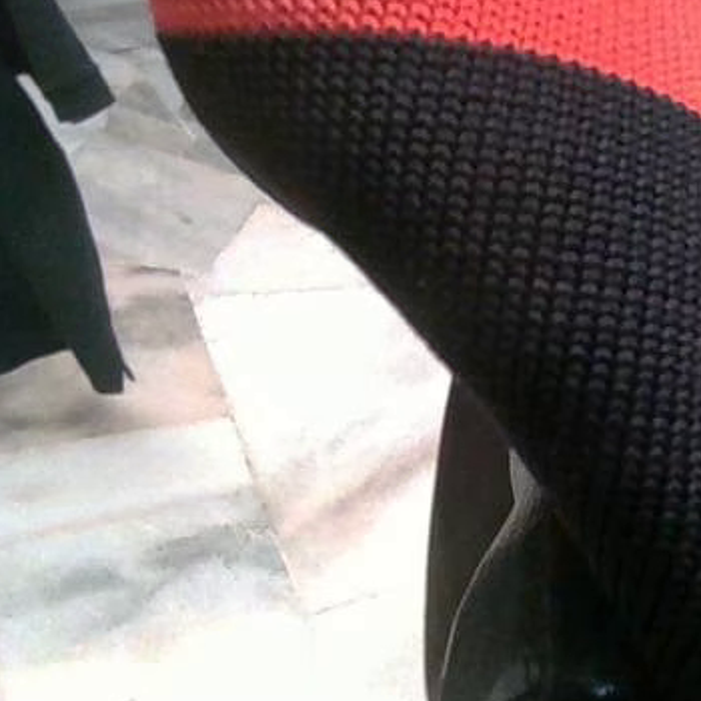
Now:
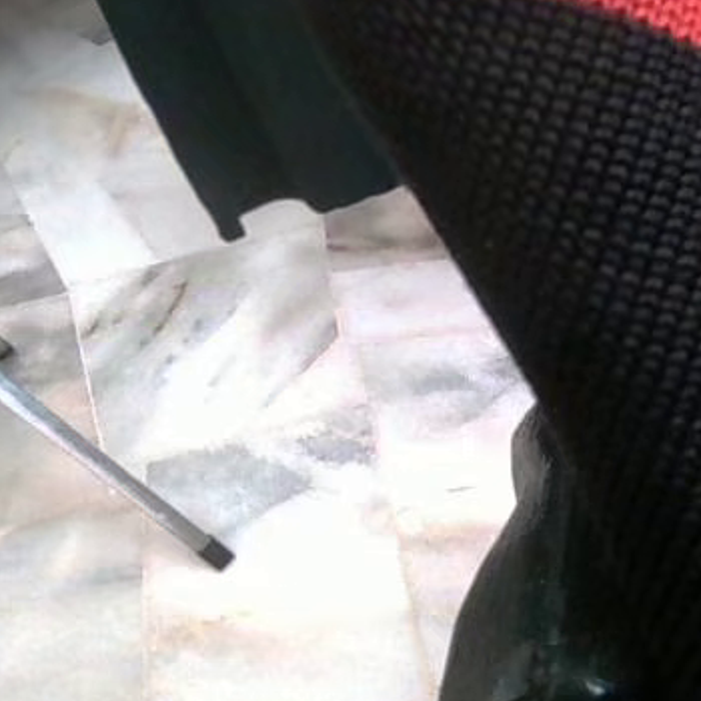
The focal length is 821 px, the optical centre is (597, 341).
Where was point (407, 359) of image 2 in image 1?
[42, 561]
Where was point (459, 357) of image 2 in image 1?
[111, 550]
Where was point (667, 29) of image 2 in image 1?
moved
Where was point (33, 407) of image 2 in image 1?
out of view
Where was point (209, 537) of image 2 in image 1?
out of view
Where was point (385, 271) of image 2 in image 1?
[16, 458]
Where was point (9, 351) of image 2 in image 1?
out of view
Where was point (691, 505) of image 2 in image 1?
on the gripper
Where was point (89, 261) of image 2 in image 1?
out of view
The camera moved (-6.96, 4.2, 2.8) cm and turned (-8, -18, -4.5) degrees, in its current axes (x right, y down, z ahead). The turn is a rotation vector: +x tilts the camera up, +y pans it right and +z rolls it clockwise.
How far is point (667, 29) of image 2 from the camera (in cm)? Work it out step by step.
Same point in image 1: it moved, so can't triangulate
Depth ≈ 5.3 cm
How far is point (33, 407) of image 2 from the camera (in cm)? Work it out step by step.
Same point in image 1: out of view, so can't triangulate
Depth ≈ 76.0 cm
